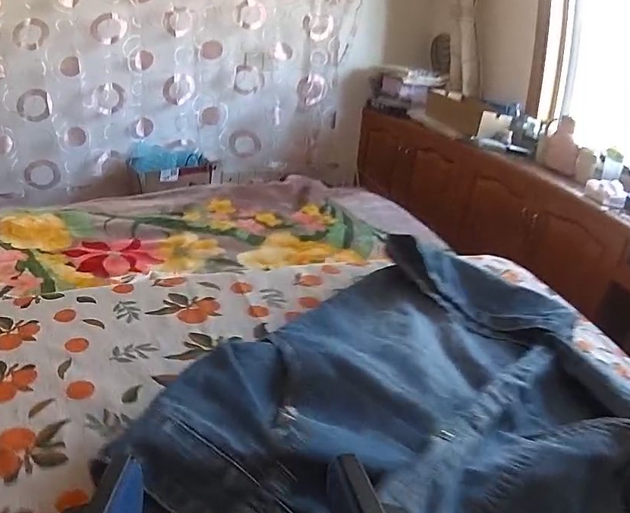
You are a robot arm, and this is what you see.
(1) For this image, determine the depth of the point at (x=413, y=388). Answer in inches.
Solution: 12.5 in from the camera.
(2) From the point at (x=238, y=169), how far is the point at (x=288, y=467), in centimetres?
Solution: roughly 203.6 cm
